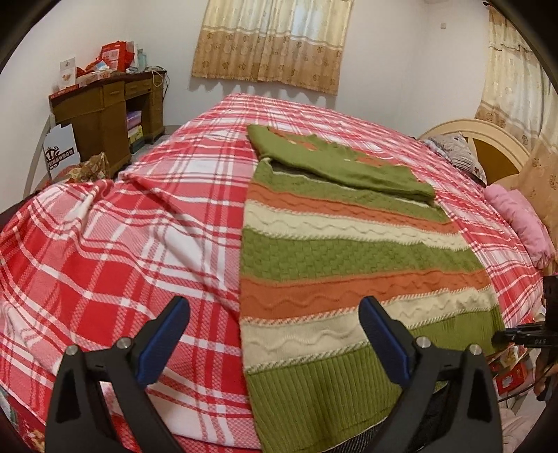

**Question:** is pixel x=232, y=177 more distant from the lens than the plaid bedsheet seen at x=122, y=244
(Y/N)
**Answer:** Y.

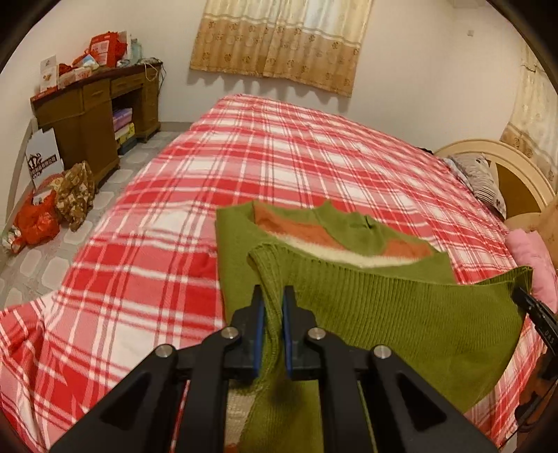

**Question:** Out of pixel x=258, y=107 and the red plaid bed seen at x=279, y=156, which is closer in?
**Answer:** red plaid bed seen at x=279, y=156

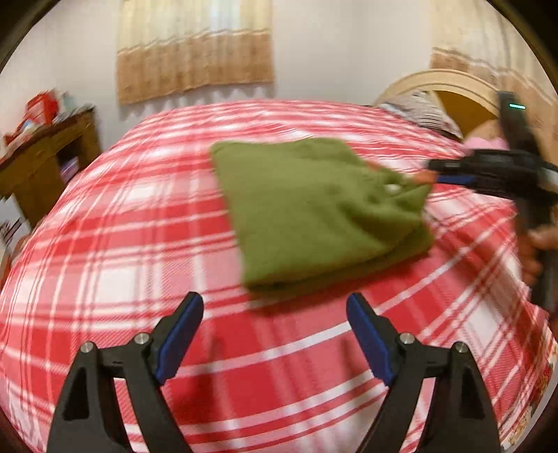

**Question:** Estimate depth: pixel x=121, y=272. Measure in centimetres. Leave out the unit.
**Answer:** 17.7

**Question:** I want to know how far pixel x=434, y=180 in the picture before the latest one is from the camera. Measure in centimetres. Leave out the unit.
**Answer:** 73.8

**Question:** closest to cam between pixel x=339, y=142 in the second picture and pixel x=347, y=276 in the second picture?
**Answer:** pixel x=347, y=276 in the second picture

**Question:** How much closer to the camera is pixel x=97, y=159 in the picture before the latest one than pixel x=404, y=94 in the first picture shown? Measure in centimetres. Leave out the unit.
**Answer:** 80.9

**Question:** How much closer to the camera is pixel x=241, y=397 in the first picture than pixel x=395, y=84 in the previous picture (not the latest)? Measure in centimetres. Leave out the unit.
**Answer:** 136.3

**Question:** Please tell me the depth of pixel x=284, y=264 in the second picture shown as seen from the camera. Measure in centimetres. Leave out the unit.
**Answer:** 13.1

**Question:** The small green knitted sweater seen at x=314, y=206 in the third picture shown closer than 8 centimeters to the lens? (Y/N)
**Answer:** N.

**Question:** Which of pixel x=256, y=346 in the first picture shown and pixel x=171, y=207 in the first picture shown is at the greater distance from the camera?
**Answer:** pixel x=171, y=207 in the first picture shown

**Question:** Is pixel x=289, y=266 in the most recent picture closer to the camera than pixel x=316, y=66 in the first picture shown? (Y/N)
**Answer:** Y.

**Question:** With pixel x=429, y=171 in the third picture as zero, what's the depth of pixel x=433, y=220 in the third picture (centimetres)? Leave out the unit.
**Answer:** 10.9

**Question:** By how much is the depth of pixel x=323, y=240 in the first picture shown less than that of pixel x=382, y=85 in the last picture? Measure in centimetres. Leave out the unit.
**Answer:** 124.2

